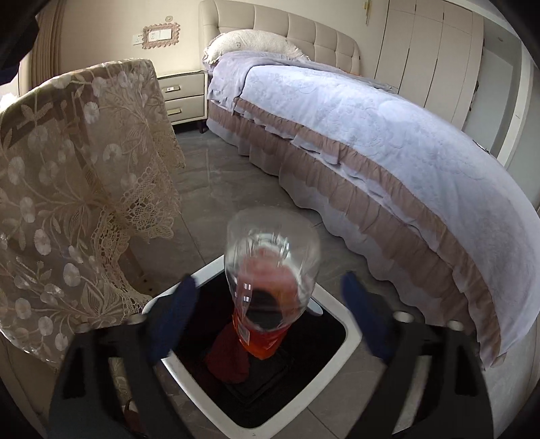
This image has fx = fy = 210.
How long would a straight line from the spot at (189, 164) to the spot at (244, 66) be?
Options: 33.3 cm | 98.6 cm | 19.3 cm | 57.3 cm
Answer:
57.3 cm
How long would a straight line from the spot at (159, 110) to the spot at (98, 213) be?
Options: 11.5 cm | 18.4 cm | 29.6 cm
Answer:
18.4 cm
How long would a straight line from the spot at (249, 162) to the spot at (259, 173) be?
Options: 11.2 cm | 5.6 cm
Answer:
11.2 cm
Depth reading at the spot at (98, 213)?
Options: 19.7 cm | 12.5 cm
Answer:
19.7 cm
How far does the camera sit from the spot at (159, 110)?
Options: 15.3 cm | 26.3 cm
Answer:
26.3 cm
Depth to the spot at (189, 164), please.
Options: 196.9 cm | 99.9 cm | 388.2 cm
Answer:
99.9 cm
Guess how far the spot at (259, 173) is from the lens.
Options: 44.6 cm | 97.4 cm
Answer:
97.4 cm
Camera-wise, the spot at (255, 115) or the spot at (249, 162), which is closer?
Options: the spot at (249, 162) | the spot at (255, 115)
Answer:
the spot at (255, 115)
